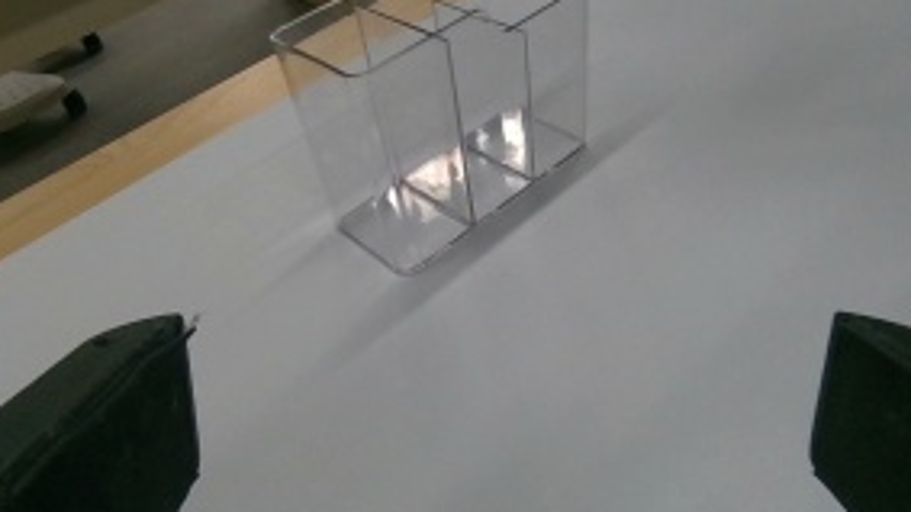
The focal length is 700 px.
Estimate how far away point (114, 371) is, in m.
0.076
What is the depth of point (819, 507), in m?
0.217
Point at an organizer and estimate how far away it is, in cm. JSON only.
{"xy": [432, 66], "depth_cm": 26.2}
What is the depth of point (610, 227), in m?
0.316
